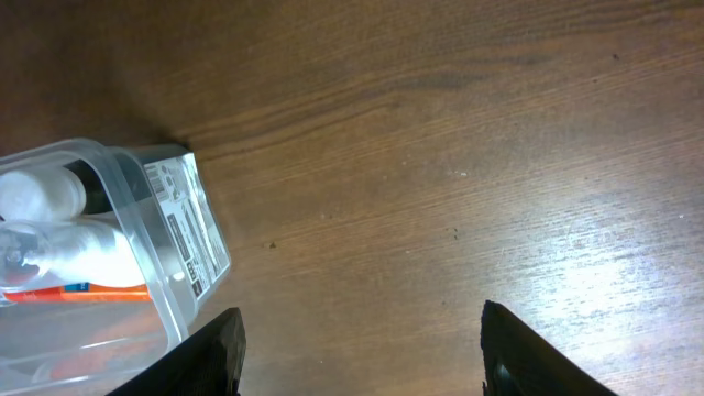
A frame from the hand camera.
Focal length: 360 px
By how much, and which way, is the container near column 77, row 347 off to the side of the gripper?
Estimate: 25.6 cm left.
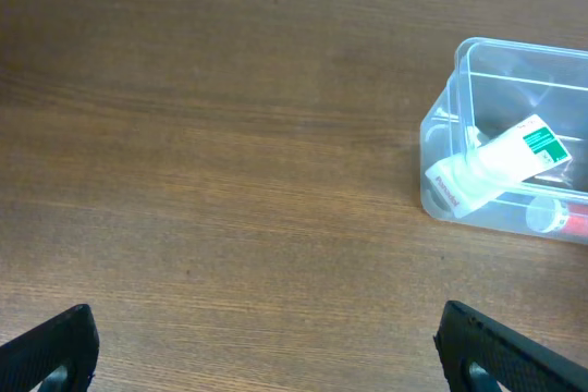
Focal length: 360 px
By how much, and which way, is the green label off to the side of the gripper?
Estimate: 22.0 cm right.
